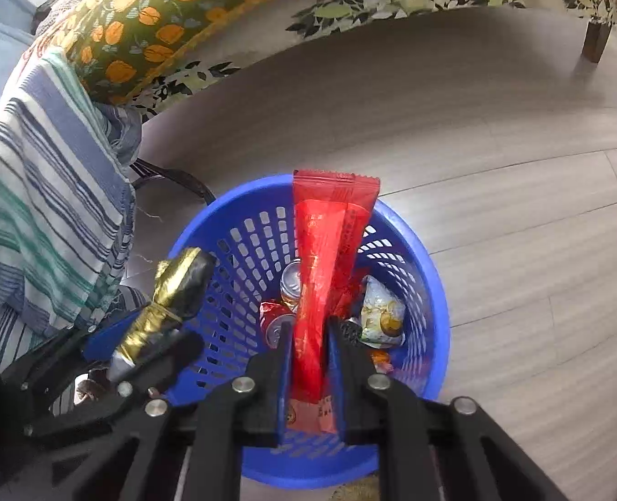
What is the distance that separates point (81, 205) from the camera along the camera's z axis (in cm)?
20.6

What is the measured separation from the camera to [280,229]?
30.1 centimetres

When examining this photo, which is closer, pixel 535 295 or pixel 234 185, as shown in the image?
pixel 535 295

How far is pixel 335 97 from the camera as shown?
531 millimetres

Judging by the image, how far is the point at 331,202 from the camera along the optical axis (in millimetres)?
128

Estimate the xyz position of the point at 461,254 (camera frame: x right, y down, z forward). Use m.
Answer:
(0.241, 0.004, 0.395)

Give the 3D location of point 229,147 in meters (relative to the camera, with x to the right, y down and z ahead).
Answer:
(-0.181, -0.237, 0.594)

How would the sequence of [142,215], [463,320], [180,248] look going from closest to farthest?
[180,248] < [463,320] < [142,215]

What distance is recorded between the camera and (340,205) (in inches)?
4.97

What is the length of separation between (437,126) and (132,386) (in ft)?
1.83

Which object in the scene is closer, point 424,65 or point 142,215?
point 424,65

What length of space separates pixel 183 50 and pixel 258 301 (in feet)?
1.28

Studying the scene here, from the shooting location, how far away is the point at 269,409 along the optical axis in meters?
0.07

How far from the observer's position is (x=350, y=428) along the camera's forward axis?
0.196 ft

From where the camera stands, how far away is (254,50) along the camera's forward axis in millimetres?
399

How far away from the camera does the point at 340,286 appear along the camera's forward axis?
0.396 ft

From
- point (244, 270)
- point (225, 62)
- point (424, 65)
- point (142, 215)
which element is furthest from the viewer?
point (142, 215)

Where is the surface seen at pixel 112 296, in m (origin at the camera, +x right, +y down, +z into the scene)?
(-0.237, 0.053, 0.276)

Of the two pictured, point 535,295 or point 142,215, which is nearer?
point 535,295

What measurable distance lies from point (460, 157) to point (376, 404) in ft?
1.58

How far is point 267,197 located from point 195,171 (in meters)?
0.46

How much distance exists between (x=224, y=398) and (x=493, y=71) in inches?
28.06

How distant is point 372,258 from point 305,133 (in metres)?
0.33
